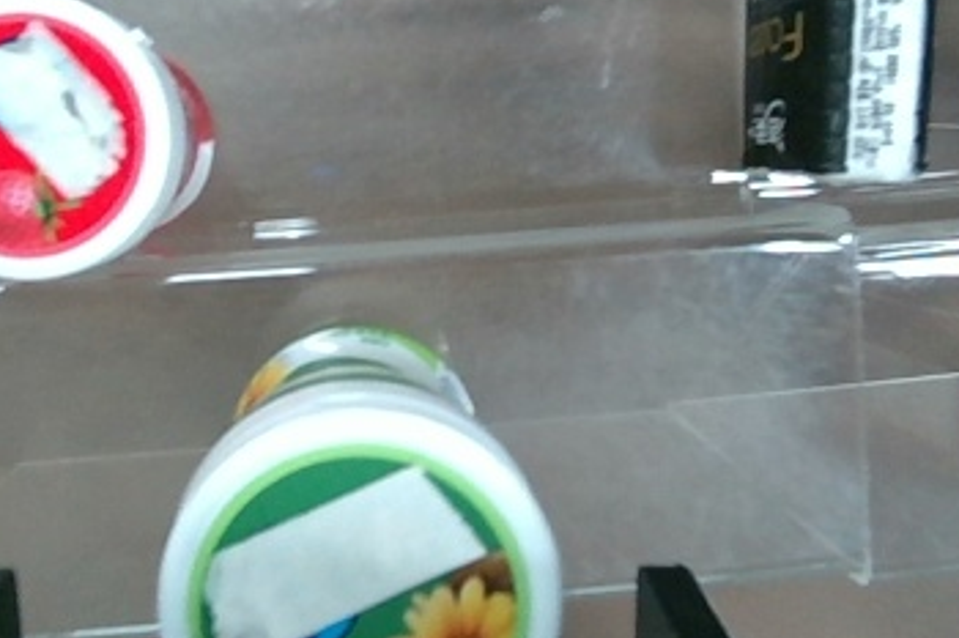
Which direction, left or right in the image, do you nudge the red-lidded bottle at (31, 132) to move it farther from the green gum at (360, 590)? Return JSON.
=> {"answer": "left"}
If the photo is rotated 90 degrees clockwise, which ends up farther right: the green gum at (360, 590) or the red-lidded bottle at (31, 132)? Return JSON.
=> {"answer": "the red-lidded bottle"}
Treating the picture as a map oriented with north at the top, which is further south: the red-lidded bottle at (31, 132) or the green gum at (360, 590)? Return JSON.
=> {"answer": "the green gum"}
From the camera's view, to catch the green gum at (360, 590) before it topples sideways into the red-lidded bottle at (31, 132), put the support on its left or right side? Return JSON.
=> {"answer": "left"}
